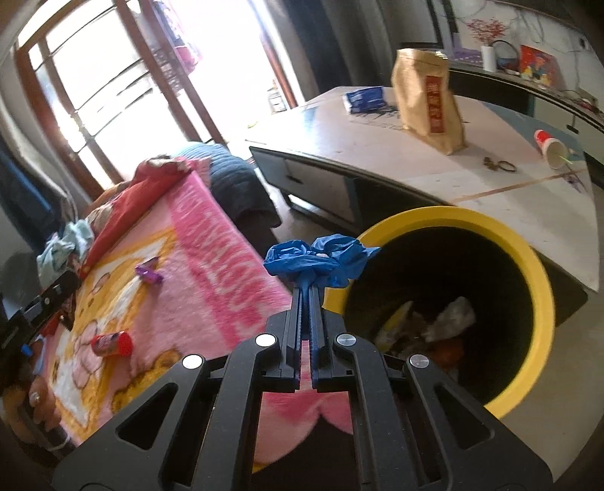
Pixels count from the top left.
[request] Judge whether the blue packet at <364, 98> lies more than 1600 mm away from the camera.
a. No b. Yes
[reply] a
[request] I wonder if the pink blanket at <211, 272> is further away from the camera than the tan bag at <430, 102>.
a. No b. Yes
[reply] a
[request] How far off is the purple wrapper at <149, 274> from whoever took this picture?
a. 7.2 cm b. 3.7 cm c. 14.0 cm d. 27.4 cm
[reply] d
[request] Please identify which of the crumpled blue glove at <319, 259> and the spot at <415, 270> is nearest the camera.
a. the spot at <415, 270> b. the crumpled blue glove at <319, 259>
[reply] b
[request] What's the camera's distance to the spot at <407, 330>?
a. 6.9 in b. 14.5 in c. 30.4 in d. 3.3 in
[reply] b
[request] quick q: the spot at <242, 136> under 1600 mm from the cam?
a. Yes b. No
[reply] b
